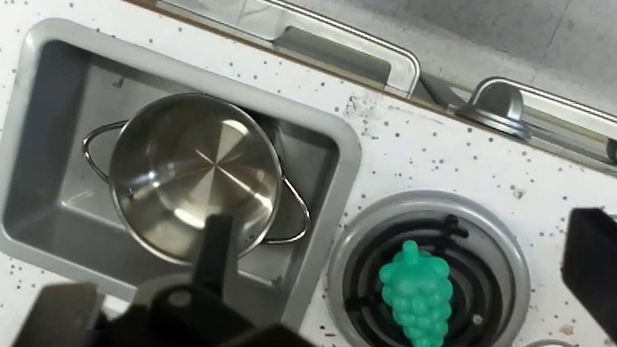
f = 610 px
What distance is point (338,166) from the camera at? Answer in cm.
Looking through the camera, point (338,166) is about 43.4 centimetres away.
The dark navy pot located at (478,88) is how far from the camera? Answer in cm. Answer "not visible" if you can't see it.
not visible
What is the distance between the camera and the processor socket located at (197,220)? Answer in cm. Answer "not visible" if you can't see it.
not visible
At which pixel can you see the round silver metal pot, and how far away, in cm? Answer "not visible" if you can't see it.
(186,173), 48.7 centimetres
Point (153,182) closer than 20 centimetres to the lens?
No.
